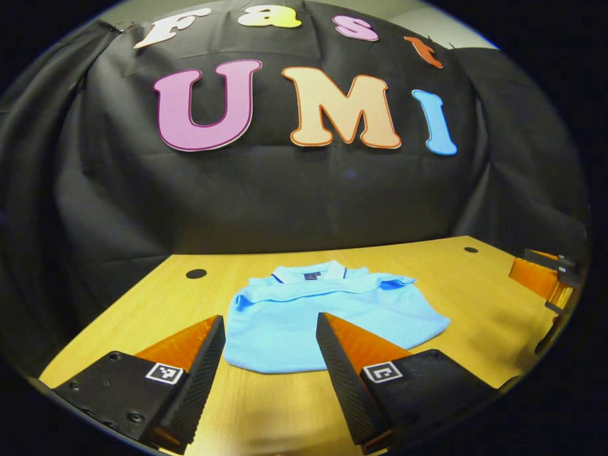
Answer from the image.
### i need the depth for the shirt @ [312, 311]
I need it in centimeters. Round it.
34

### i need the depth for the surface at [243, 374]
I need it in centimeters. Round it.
19

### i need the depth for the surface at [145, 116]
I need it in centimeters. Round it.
40

